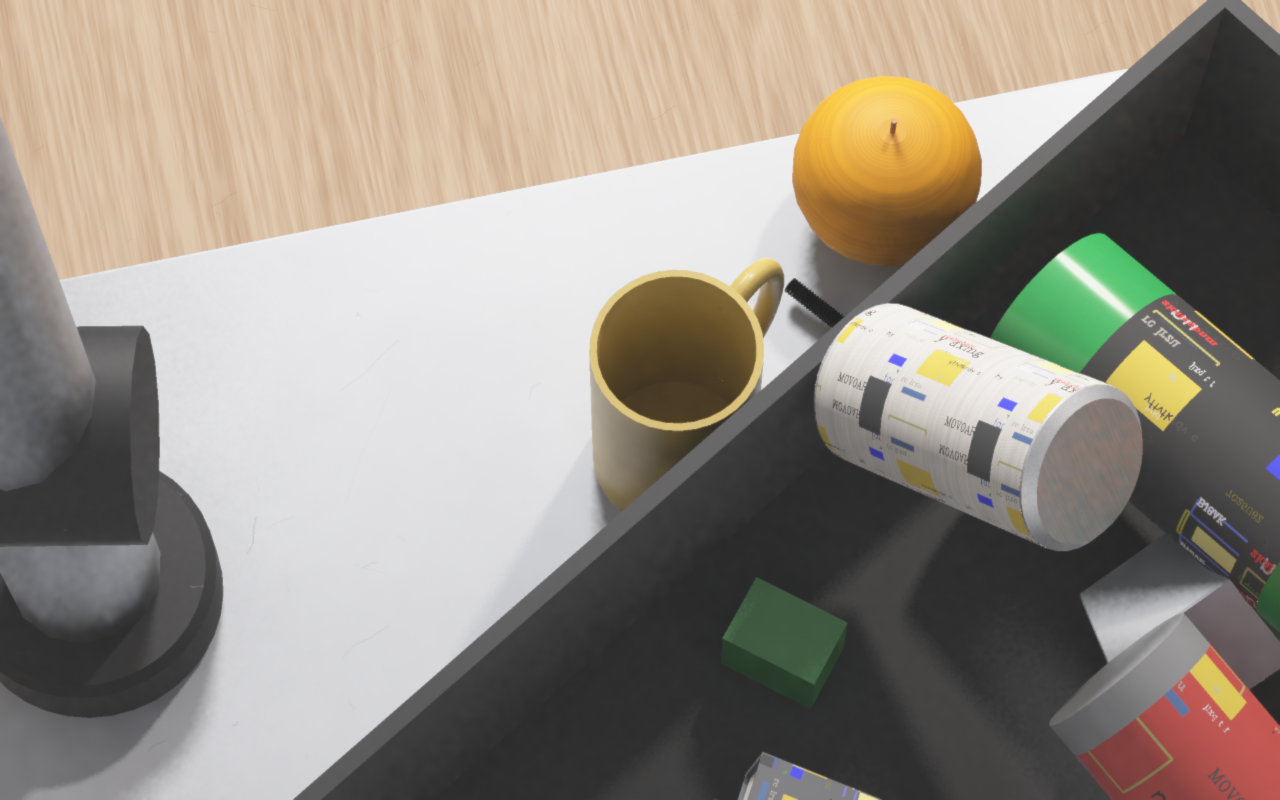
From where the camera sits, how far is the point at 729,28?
92.78 inches

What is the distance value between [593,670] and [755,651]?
7.5 cm

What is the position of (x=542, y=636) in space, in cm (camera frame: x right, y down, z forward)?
(-3.9, 9.4, 138.8)

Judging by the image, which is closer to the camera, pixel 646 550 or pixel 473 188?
pixel 646 550

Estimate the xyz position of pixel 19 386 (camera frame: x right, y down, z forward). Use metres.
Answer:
(-0.213, -0.005, 1.204)

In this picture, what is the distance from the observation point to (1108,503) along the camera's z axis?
4.388ft

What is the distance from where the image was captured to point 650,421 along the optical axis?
4.566ft

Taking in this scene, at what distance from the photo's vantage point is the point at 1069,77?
234.3 cm

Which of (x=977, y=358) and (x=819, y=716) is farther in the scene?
(x=819, y=716)

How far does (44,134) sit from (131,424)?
3.564 ft

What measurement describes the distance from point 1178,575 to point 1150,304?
0.360ft

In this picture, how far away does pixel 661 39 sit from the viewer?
235.3 cm

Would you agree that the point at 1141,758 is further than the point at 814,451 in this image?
No

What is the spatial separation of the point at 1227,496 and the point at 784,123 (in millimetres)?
994

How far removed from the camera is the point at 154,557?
1436 mm

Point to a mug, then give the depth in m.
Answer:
[673,368], 1.504 m

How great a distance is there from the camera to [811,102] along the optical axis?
233.5 cm

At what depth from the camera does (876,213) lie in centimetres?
148.4
